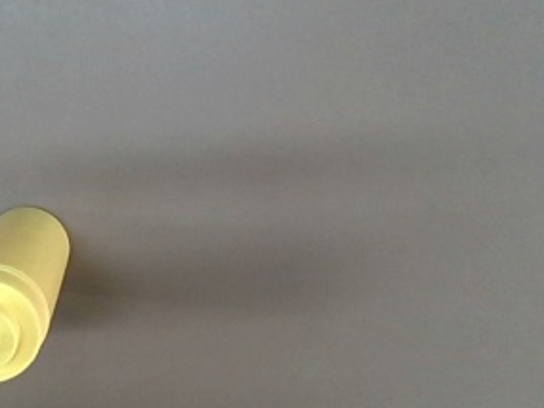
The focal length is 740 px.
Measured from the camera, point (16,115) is fifty-one centimetres away.
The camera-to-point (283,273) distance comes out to fifty-seven centimetres.
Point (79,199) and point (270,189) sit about fourteen centimetres from each other.
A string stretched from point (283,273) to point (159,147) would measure fourteen centimetres.
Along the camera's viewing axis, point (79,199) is fifty-three centimetres out.
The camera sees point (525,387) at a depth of sixty-three centimetres.
